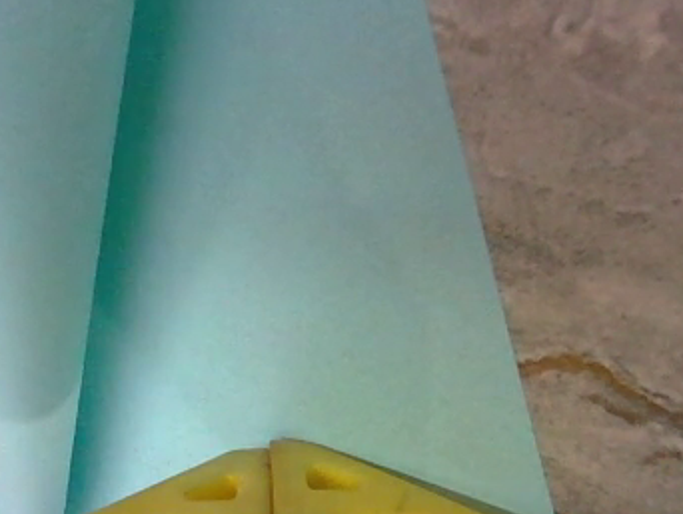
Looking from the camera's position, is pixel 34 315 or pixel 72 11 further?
pixel 34 315

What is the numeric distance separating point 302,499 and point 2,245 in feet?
0.143

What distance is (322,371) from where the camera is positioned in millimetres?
84

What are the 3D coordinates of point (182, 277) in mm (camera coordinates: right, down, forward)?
(-19, 2, 90)

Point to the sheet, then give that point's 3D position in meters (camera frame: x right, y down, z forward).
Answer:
[282, 191], at (-0.006, -0.007, 0.077)

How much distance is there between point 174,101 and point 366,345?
0.032 metres

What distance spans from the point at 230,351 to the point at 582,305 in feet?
0.137

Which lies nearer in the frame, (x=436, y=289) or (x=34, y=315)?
(x=436, y=289)

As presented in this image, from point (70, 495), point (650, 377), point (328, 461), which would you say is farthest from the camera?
point (70, 495)

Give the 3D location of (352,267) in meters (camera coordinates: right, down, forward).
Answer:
(0.001, 0.001, 0.076)

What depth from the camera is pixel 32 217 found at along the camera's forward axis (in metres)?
0.085

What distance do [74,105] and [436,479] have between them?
0.174 feet

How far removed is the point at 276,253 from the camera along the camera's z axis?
8.1cm

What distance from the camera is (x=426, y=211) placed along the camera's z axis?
69mm

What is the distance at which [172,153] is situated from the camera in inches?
3.25

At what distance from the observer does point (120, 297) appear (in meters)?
0.098

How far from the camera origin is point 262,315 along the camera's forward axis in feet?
0.281

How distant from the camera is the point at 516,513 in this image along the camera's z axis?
78mm
